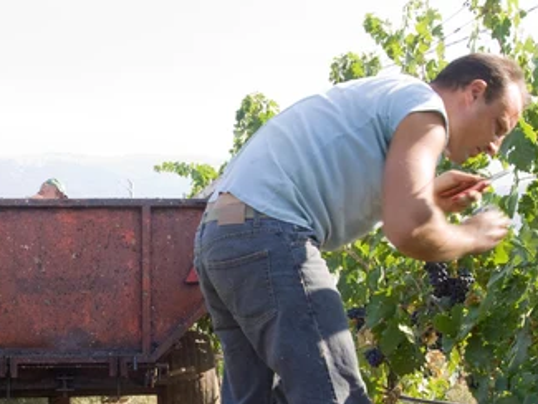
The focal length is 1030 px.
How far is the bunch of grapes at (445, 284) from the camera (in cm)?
351.6
